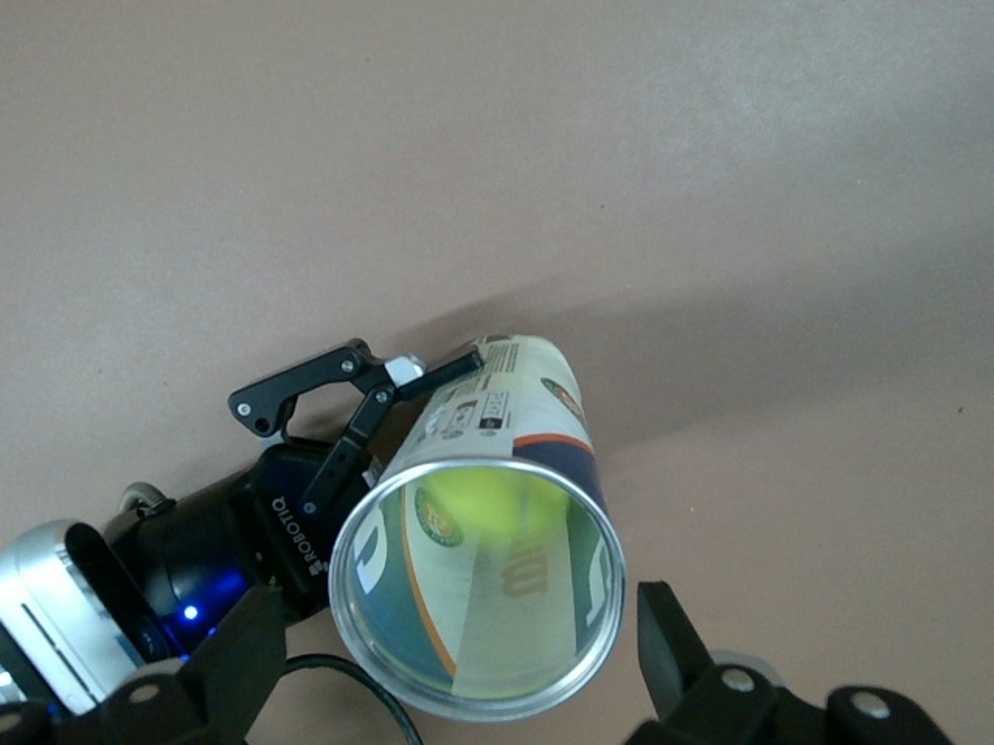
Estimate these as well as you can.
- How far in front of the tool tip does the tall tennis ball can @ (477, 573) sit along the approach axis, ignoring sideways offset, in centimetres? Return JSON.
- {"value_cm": 5.6}
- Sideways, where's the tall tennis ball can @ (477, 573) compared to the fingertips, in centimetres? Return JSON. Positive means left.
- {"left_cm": -0.3}
